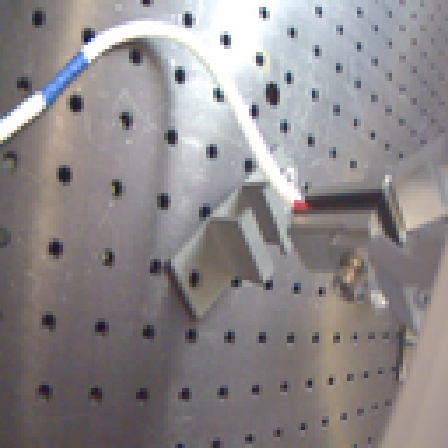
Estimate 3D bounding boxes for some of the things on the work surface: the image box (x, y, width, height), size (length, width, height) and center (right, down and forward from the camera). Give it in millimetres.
- gray metal bracket: [172, 172, 118, 146], [66, 29, 29], [8, 8, 188] mm

